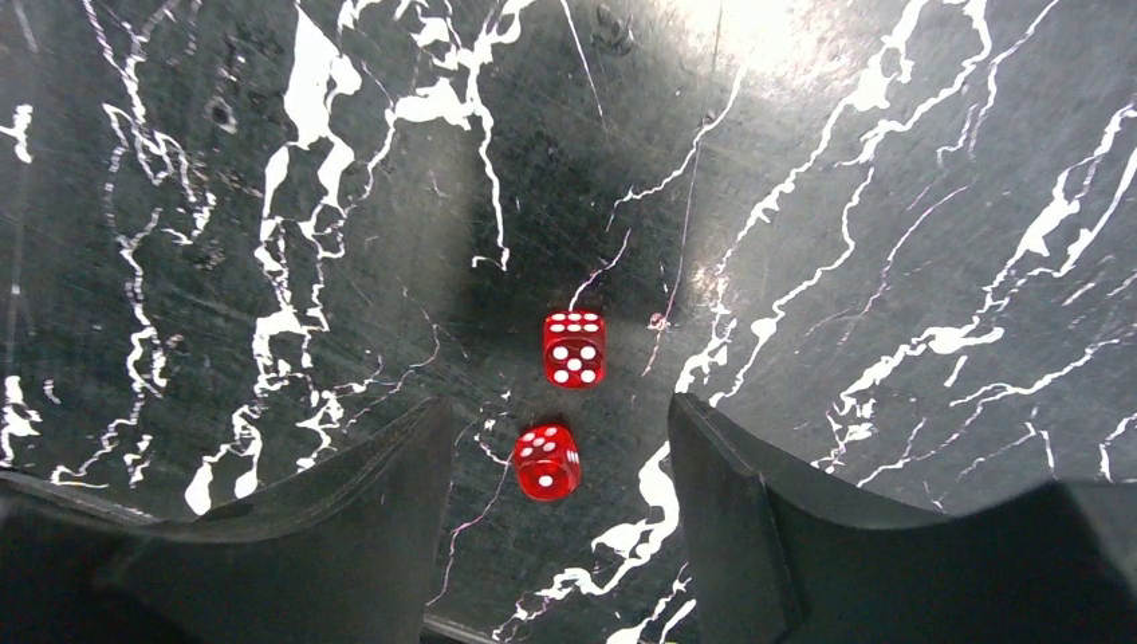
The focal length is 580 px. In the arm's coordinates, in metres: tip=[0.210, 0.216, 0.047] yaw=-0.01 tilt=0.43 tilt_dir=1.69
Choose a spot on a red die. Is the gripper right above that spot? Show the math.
Red die: pixel (574, 328)
Spot straight below the gripper: (565, 367)
Offset right in the image ~ 0.003 m
Offset up in the image ~ 0.010 m
Image right, in the arm's axes = (cos(yaw), sin(yaw)) = (cos(-0.01), sin(-0.01)) = (1.000, -0.010)
Image up, in the arm's axes = (-sin(yaw), cos(yaw)) = (0.010, 1.000)
Move = offset right * image right + offset up * image up = 0.003 * (1.000, -0.010) + 0.010 * (0.010, 1.000) = (0.003, 0.010) m
Goal = tip + move = (0.210, 0.216) + (0.003, 0.010) = (0.213, 0.226) m
Length of the move = sqrt(0.003**2 + 0.010**2) = 0.010 m
Lined up (within 0.02 m)? 0.010 < 0.02, so yes
